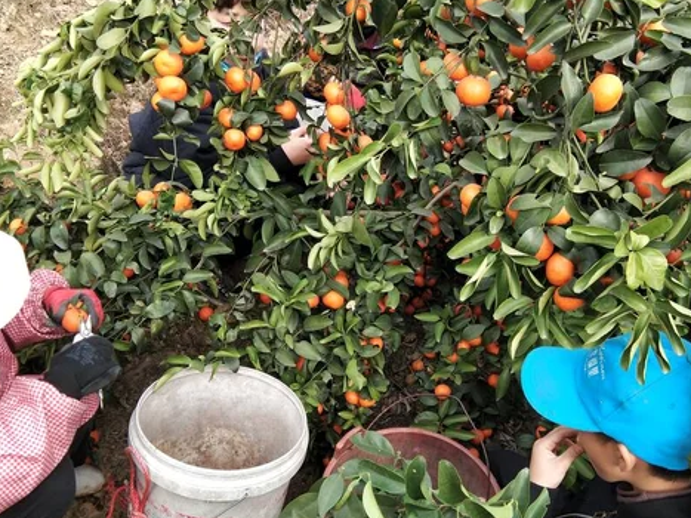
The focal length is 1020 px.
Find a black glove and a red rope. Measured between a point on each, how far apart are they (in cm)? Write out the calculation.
Black glove: at (83, 367), depth ≈ 165.9 cm
Red rope: at (130, 502), depth ≈ 175.3 cm
Difference in the image plane ≈ 24.3 cm
Depth difference = 175.3 - 165.9 = 9.4 cm
Distance = √(difference in the image plane² + depth difference²) = √(24.3² + 9.4²) = 26.1 cm
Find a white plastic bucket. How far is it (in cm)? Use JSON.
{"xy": [212, 503], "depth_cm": 168.8}
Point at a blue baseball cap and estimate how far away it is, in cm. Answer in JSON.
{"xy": [625, 398], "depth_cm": 145.1}
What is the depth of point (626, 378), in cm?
145.6
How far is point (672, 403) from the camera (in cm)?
141.1
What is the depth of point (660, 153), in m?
1.321
